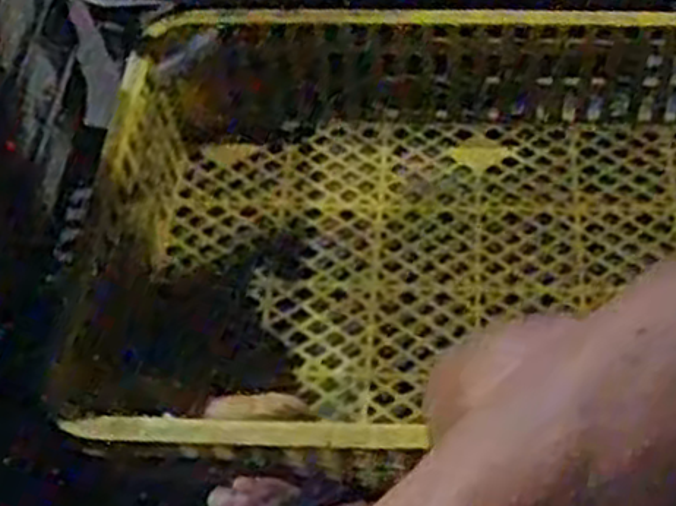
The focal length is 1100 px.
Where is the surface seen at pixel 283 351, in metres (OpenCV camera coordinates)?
(-0.045, 0.081, 0.919)

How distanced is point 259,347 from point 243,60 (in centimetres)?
27.1

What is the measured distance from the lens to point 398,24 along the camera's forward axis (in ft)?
3.148

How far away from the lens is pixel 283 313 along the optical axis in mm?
939

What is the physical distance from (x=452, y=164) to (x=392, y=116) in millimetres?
74

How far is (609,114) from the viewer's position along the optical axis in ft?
3.264

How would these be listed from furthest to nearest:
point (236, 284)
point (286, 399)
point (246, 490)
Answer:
point (236, 284) > point (286, 399) > point (246, 490)

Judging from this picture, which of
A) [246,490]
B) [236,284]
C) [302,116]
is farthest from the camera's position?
[302,116]

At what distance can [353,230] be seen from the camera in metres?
0.990

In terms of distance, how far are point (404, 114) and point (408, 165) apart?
50 mm

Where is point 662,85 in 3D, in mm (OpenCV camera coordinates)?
(294, -152, 970)

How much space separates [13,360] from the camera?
30.59 inches

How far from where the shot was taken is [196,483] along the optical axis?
773mm

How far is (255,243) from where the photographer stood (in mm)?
983

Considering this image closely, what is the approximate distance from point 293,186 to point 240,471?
324 millimetres

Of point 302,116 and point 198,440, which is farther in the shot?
point 302,116

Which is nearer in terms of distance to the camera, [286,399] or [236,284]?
[286,399]

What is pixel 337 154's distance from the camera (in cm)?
103.8

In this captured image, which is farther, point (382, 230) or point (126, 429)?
point (382, 230)

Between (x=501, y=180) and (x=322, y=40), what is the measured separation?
0.209 metres

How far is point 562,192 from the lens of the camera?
3.240 feet

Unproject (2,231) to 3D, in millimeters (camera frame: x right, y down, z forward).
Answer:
(-243, -16, 821)

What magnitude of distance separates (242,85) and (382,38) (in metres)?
0.143
